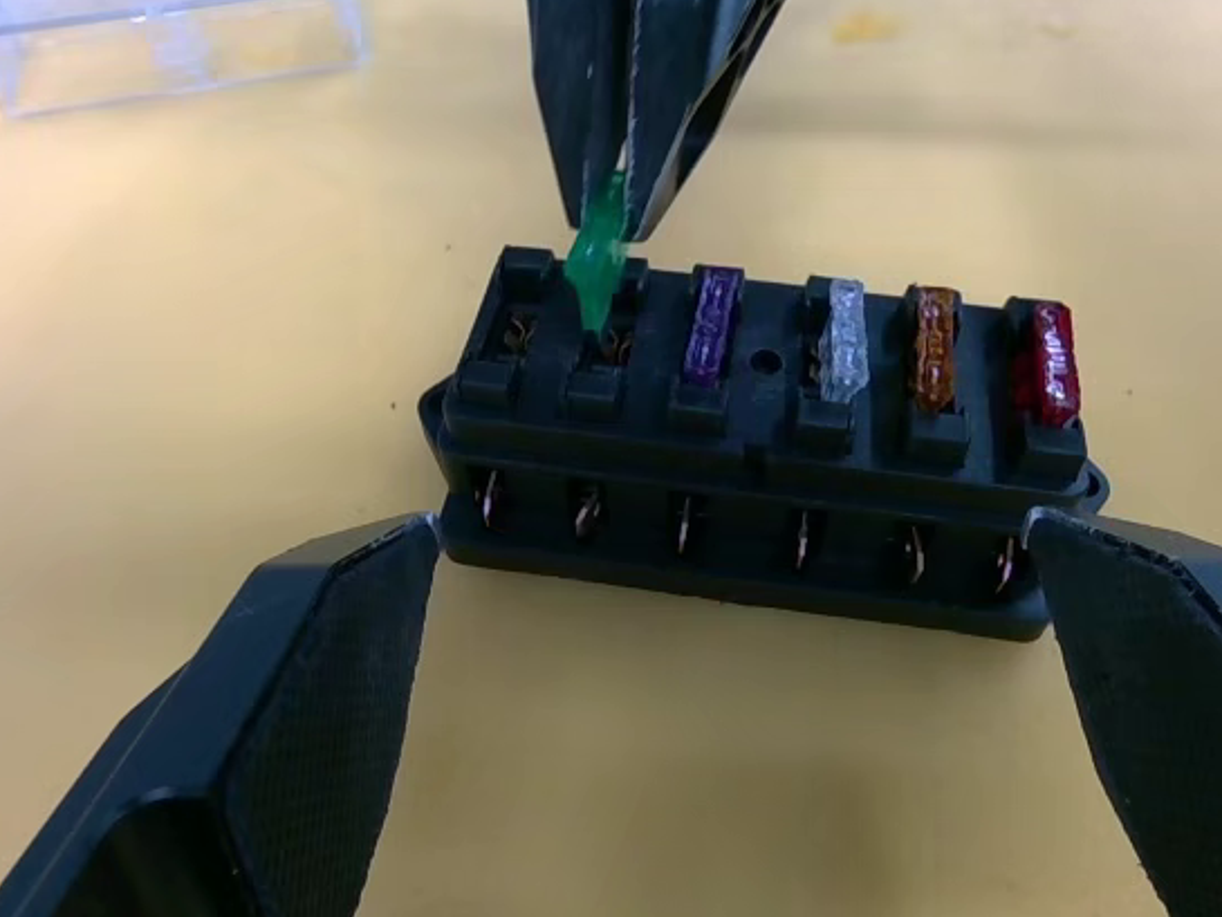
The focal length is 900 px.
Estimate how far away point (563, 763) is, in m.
0.122
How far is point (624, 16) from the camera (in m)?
0.106
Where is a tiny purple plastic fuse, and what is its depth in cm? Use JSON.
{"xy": [720, 285], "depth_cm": 12.9}
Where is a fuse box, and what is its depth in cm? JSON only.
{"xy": [819, 445], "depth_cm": 12.2}
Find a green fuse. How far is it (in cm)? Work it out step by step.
Location: (595, 258)
Edges: (580, 308), (623, 181)
Size in the image = √((623 − 580)² + (308 − 181)²) = 134 px
Actual size ≈ 1.9 cm
Distance = focal length × actual size / size in the image = 900 × 1.9 / 134 = 12.8 cm
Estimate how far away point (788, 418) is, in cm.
12.6
